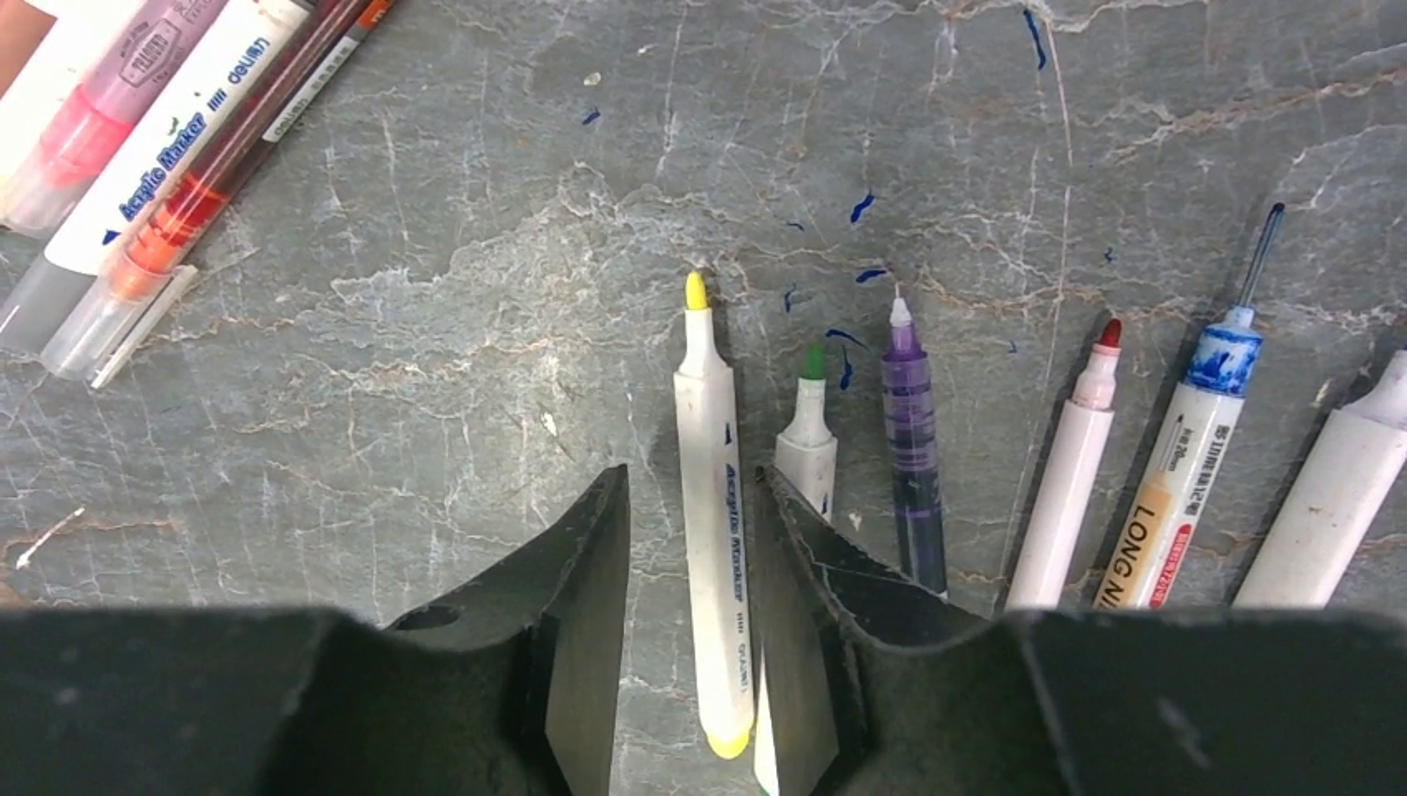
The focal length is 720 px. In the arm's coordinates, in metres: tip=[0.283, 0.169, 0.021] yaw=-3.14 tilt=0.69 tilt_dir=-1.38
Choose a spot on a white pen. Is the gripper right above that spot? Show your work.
White pen: at (705, 402)
Going straight down, the gripper lands at: (697, 471)
Error right in the picture ~ 0.002 m
Error up in the picture ~ 0.016 m
Picture right, in the arm's axes = (cos(yaw), sin(yaw)) = (cos(-3.14), sin(-3.14)) = (-1.000, -0.002)
Picture up, in the arm's axes = (-sin(yaw), cos(yaw)) = (0.002, -1.000)
Move = error right * picture right + error up * picture up = 0.002 * (-1.000, -0.002) + 0.016 * (0.002, -1.000) = (-0.002, -0.016) m
Target = tip + move = (0.283, 0.169) + (-0.002, -0.016) = (0.281, 0.153) m
Distance to move = sqrt((-0.002)**2 + (-0.016)**2) = 0.016 m
Lined up (within 0.02 m)? 0.016 < 0.02, so yes
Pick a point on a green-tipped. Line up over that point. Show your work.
Green-tipped: at (813, 372)
Going straight down, the gripper lands at: (697, 471)
Error right in the picture ~ 0.024 m
Error up in the picture ~ 0.022 m
Picture right, in the arm's axes = (cos(yaw), sin(yaw)) = (cos(-3.14), sin(-3.14)) = (-1.000, -0.002)
Picture up, in the arm's axes = (-sin(yaw), cos(yaw)) = (0.002, -1.000)
Move = error right * picture right + error up * picture up = 0.024 * (-1.000, -0.002) + 0.022 * (0.002, -1.000) = (-0.024, -0.022) m
Target = tip + move = (0.283, 0.169) + (-0.024, -0.022) = (0.259, 0.147) m
Distance to move = sqrt((-0.024)**2 + (-0.022)**2) = 0.033 m
Lined up before the move (within 0.02 m)? 0.033 >= 0.02, so no
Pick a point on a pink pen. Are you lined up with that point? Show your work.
Pink pen: at (110, 100)
Going straight down, the gripper lands at: (697, 471)
Error right in the picture ~ -0.128 m
Error up in the picture ~ 0.079 m
Picture right, in the arm's axes = (cos(yaw), sin(yaw)) = (cos(-3.14), sin(-3.14)) = (-1.000, -0.002)
Picture up, in the arm's axes = (-sin(yaw), cos(yaw)) = (0.002, -1.000)
Move = error right * picture right + error up * picture up = -0.128 * (-1.000, -0.002) + 0.079 * (0.002, -1.000) = (0.128, -0.079) m
Target = tip + move = (0.283, 0.169) + (0.128, -0.079) = (0.411, 0.090) m
Distance to move = sqrt(0.128**2 + (-0.079)**2) = 0.150 m
Lined up (within 0.02 m)? 0.150 >= 0.02, so no
